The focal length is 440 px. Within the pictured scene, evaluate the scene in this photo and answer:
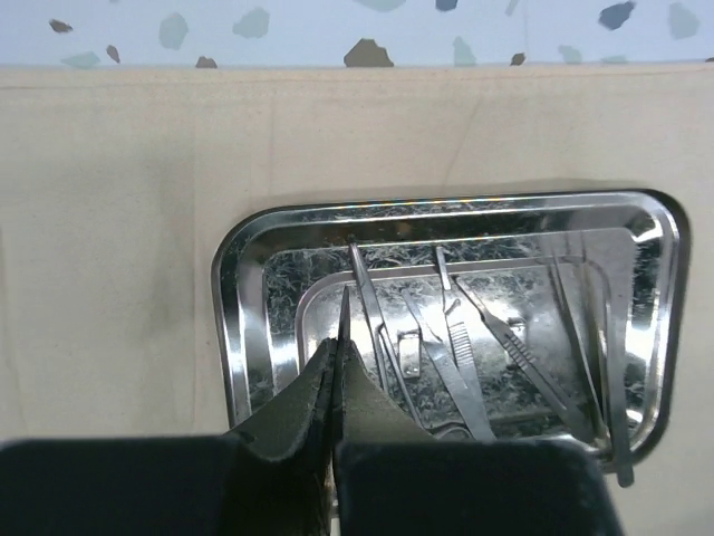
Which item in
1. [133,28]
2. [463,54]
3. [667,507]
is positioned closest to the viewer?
[133,28]

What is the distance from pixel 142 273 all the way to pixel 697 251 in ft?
0.962

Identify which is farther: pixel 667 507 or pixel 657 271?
pixel 667 507

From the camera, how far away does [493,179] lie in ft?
0.707

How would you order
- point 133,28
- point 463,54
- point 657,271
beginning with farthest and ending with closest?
1. point 657,271
2. point 463,54
3. point 133,28

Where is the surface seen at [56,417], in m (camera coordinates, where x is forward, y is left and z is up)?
(0.206, 0.148, -0.070)

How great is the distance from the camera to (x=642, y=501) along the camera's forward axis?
27.0cm

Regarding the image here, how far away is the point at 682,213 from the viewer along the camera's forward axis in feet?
0.747

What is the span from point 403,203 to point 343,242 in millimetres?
34

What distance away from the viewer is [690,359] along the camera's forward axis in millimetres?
255

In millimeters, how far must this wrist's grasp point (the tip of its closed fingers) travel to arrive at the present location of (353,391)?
52

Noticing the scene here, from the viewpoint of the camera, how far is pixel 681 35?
0.218m

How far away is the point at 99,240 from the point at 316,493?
0.587 ft

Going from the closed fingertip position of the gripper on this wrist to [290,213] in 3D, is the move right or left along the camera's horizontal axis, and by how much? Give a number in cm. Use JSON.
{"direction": "left", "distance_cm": 2.6}

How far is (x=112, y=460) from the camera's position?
3.2 centimetres

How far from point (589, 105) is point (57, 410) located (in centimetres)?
30.0

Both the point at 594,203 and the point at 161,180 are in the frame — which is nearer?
the point at 161,180

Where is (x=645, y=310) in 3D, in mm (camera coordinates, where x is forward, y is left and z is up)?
(242, -158, -22)

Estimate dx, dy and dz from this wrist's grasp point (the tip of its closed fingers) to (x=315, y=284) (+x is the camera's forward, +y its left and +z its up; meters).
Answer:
(0.064, 0.016, 0.018)

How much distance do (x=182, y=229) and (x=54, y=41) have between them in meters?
0.090

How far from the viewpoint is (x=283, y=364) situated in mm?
217

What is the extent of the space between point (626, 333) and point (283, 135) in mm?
214

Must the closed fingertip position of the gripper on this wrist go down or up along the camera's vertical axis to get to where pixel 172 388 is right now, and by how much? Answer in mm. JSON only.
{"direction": "down", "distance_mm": 33}

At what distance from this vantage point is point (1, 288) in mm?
192

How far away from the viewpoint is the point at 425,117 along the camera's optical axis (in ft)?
0.673

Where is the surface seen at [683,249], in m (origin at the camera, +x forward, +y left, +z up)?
(0.233, -0.173, 0.012)
